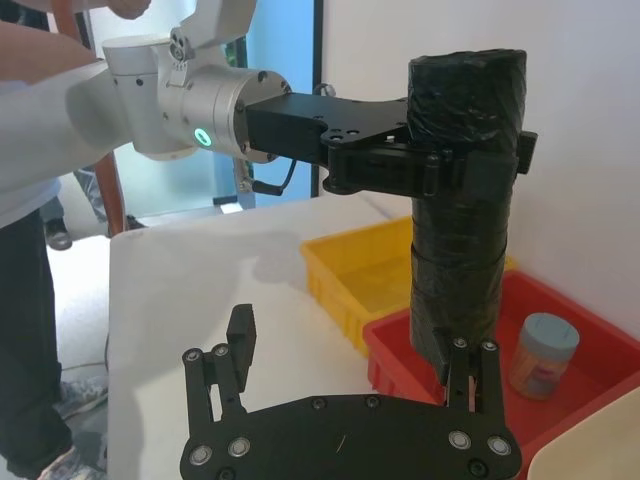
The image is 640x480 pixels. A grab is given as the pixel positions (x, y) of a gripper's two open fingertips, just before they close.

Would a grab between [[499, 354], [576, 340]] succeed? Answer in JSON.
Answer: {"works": true}

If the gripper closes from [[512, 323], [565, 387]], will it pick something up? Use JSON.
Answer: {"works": true}

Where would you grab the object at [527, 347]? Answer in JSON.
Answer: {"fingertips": [[506, 335], [580, 369]]}

